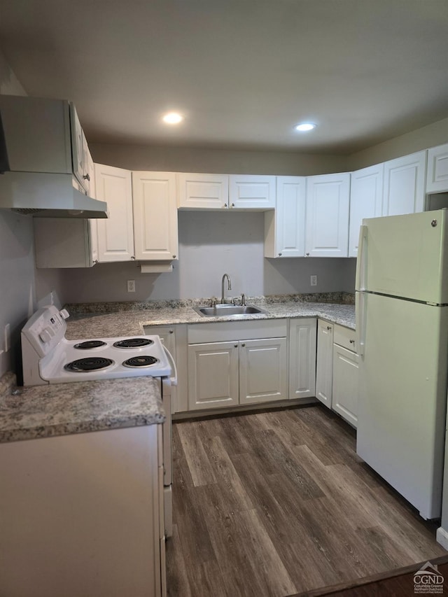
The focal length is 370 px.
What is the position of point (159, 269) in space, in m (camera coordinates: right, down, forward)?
(-0.57, -0.26, 3.35)

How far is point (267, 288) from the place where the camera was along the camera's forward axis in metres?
3.86

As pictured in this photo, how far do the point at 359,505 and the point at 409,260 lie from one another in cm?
144

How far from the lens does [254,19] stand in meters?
1.48

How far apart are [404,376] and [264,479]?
3.60ft

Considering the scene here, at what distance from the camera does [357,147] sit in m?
3.49

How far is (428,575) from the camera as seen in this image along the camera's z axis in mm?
1688

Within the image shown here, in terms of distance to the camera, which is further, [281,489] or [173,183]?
[173,183]

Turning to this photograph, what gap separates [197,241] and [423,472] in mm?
2570

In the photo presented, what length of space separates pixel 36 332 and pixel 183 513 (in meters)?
1.30

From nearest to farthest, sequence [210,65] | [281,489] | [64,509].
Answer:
[64,509] < [210,65] < [281,489]

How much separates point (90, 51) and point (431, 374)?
2.27m

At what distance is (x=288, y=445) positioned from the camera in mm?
2832

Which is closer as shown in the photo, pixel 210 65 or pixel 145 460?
pixel 145 460

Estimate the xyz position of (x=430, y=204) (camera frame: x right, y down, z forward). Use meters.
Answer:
(1.42, -0.65, 2.58)

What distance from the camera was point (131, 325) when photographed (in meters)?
2.85

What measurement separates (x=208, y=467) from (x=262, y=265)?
2.02 meters

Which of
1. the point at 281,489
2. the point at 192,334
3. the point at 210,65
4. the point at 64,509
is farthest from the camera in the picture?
the point at 192,334

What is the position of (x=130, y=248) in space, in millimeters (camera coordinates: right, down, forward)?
(-778, -420, 3117)

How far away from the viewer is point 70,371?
5.82ft

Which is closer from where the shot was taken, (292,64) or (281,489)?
(292,64)

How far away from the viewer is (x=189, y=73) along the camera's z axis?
194cm

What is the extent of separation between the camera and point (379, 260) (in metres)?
2.28
